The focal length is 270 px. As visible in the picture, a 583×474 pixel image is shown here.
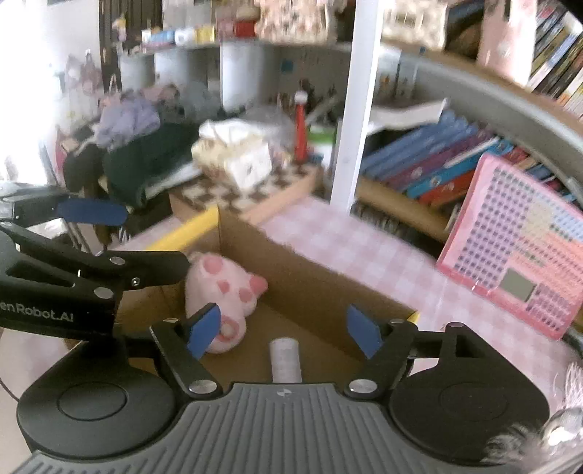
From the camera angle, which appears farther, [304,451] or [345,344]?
[345,344]

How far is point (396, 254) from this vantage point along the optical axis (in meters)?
0.439

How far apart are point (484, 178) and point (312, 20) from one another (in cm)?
39.3

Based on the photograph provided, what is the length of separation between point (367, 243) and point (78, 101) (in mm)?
2519

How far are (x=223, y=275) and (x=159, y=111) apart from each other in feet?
1.651

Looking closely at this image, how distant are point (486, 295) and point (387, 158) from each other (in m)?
0.326

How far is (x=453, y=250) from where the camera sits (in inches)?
15.34

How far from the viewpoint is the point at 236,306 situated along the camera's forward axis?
11.01 inches

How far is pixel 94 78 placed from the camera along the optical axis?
1.594 metres

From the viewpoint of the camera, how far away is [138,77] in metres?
1.018

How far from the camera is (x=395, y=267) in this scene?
41.5 centimetres

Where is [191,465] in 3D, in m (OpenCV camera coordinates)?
(-0.015, 0.038, 0.033)

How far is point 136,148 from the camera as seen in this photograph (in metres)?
0.512

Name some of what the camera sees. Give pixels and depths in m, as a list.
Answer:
- tabletop [364, 251]: 0.440 m

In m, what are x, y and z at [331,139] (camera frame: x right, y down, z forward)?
(0.107, -0.227, 0.559)

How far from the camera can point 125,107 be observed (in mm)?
517

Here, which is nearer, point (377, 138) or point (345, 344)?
point (345, 344)

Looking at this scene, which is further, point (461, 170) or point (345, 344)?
point (461, 170)
